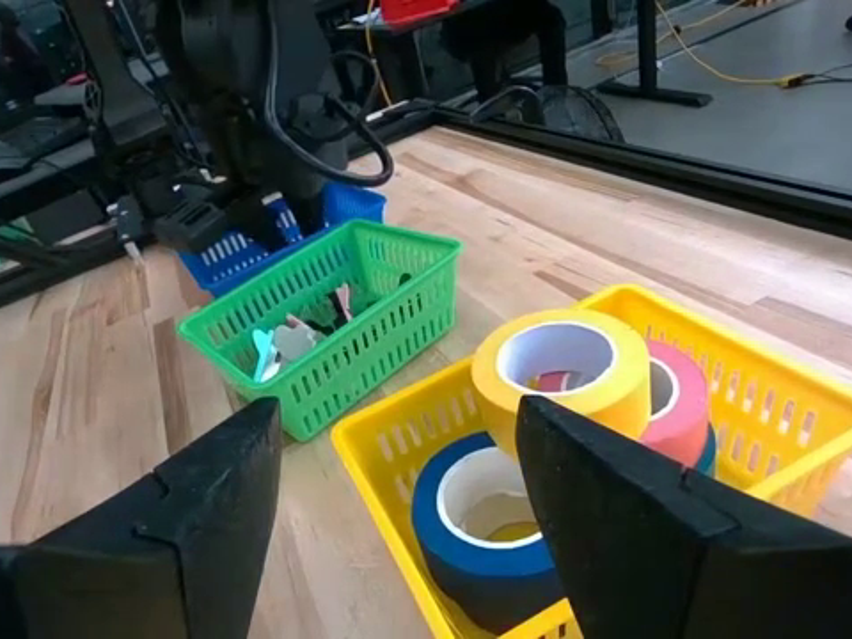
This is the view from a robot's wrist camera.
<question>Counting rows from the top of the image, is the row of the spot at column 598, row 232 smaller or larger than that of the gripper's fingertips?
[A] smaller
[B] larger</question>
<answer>[A]</answer>
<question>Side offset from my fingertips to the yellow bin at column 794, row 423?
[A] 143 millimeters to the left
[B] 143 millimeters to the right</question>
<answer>[B]</answer>
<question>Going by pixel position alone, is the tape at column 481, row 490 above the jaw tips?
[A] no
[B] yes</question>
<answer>[A]</answer>
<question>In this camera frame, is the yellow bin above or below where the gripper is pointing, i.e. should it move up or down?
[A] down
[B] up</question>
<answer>[A]</answer>
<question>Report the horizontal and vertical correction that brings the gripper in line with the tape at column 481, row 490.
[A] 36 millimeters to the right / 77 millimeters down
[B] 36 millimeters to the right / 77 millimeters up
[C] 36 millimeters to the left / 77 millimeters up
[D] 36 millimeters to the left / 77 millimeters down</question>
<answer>[A]</answer>
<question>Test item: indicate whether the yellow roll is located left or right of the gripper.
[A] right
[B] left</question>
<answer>[A]</answer>
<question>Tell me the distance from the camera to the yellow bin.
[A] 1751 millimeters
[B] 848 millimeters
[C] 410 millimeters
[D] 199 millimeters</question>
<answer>[D]</answer>
